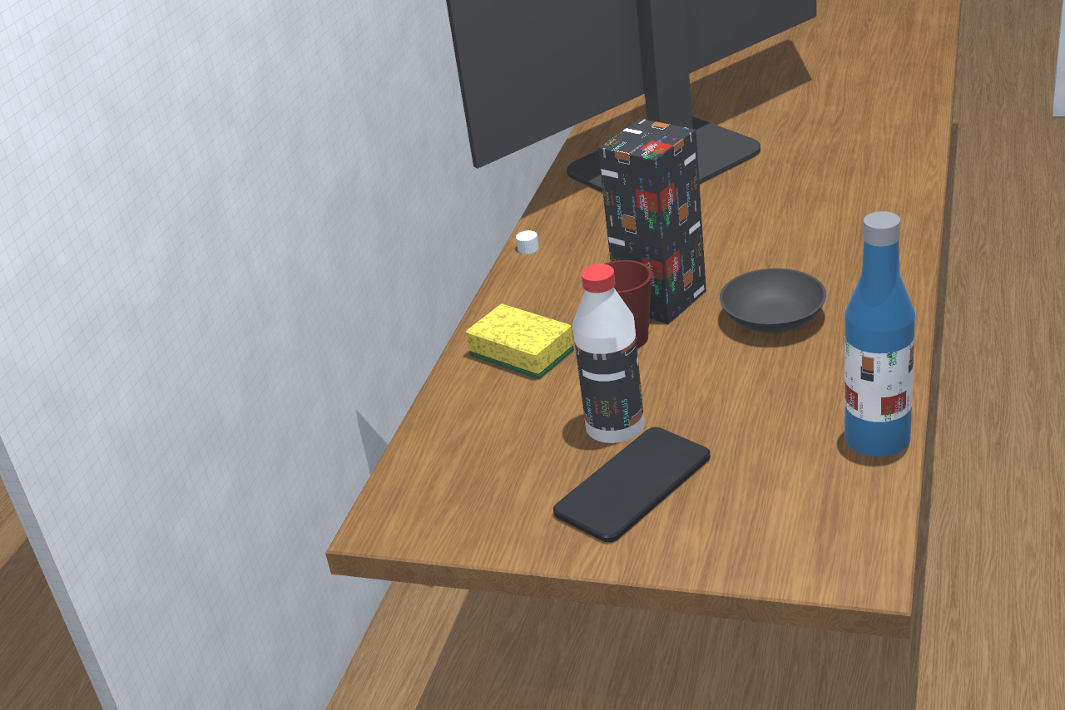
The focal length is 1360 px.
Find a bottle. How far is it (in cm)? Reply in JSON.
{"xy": [879, 346], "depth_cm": 118.2}
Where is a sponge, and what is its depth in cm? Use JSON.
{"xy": [520, 341], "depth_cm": 142.5}
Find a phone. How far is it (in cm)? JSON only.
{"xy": [631, 484], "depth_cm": 124.9}
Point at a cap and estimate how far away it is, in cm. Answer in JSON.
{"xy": [527, 242], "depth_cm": 163.7}
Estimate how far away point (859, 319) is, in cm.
118.1
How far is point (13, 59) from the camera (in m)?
1.25
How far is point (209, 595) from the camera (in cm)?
162.9
